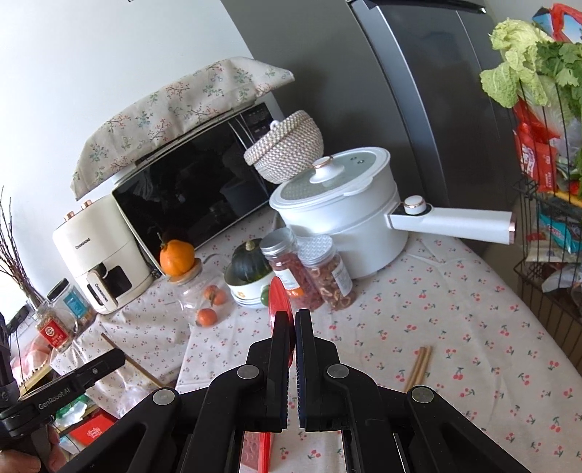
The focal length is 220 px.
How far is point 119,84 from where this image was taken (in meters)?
0.691

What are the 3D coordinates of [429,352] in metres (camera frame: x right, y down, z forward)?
(0.180, 0.141, 0.299)

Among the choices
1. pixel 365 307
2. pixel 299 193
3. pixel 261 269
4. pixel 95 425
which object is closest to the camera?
pixel 365 307

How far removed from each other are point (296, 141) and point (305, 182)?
0.285ft

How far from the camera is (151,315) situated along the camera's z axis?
669 millimetres

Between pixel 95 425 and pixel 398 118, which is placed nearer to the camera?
pixel 398 118

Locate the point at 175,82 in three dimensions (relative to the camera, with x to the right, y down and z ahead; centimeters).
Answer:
(-28.1, -38.9, 51.6)

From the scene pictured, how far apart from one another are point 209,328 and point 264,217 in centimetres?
35.5

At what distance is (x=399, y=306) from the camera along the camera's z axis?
394 mm

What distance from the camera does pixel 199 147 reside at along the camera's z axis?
602mm

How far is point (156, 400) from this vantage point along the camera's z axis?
5.8cm

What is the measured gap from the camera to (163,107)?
51.4 cm

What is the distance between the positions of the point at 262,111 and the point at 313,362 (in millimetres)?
684

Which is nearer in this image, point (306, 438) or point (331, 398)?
point (331, 398)

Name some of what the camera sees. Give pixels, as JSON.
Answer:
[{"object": "red spoon", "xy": [279, 295]}]

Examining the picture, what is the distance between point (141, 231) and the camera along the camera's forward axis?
58.3 cm

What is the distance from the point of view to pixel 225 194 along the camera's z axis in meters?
0.670

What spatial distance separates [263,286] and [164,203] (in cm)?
32.9
